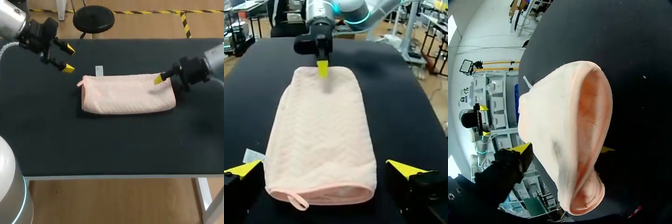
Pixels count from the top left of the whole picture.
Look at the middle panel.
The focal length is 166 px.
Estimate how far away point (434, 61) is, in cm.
197.4
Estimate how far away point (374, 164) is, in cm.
26.1
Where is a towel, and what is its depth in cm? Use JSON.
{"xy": [320, 134], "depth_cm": 31.0}
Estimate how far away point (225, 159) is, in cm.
28.1
